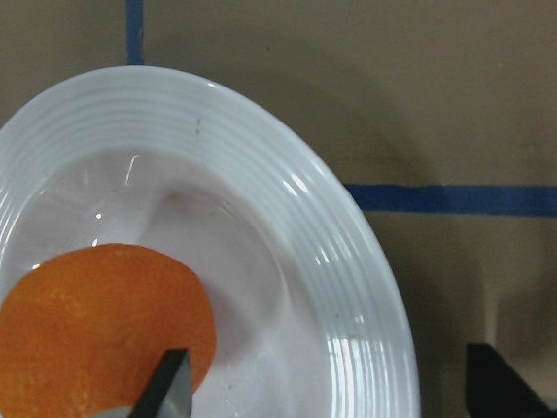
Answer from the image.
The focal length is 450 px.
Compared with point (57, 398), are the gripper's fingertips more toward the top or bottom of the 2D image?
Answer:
Top.
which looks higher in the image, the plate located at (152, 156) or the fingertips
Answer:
The plate located at (152, 156).
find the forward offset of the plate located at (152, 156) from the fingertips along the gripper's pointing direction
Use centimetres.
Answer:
2.0 centimetres.
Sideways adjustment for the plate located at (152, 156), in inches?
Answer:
2.6 inches to the left.
